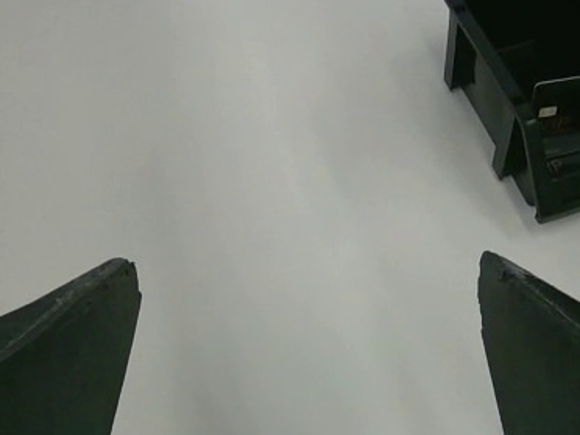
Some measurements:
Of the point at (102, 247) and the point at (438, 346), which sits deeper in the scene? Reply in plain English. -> The point at (102, 247) is further.
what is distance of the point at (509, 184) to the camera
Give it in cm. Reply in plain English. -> Depth: 41.9 centimetres.
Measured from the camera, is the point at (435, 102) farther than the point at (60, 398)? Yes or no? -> Yes
